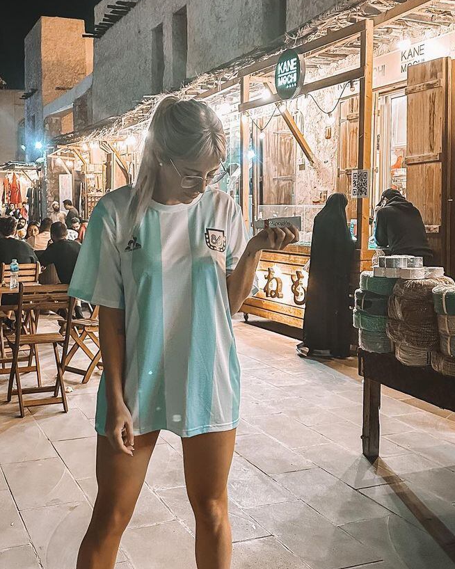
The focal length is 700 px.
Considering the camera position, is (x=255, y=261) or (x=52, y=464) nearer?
(x=255, y=261)

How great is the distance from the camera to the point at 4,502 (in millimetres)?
3935

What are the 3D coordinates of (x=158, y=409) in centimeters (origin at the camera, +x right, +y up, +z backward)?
(-22, -40, -222)

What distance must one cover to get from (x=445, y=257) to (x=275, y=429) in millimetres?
3296

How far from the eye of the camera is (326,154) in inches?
435

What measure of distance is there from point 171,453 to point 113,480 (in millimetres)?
2576

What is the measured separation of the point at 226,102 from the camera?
40.8 ft

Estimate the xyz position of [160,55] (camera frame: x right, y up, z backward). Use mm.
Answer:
(-1684, 5730, -17215)

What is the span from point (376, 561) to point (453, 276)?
4.86 meters

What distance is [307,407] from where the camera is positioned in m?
5.82

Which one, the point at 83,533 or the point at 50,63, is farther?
the point at 50,63

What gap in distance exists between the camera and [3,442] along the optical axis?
501 cm

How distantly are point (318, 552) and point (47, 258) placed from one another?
19.9 feet

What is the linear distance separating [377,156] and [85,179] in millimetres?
13643

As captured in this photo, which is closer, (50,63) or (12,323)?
(12,323)

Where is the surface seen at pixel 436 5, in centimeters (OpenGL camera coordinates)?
(213, 285, -708)

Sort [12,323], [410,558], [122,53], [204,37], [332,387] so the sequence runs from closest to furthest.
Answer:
[410,558] → [332,387] → [12,323] → [204,37] → [122,53]

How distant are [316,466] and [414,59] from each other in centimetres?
583

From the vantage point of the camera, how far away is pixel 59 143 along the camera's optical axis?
64.1 feet

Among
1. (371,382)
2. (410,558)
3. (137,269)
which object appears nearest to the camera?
(137,269)

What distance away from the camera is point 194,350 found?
2195 mm

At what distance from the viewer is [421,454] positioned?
15.4 feet

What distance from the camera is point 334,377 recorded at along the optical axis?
22.7 ft
